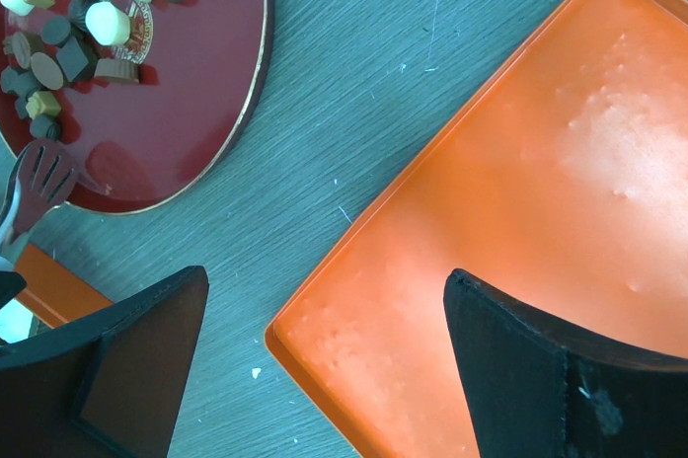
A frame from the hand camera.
In which direction, right or left, would the chocolate @ (75,55) travel across the frame if it were brought toward the middle?
=> Right.
With pixel x growing to the right, is the gripper's x-coordinate larger or smaller than the chocolate @ (75,55)'s in the camera image?
=> Larger.
Imagine arms parked at each side of the frame. Which arm, left or right, would need to stretch more to reach the plate @ (151,131)?
=> Right.
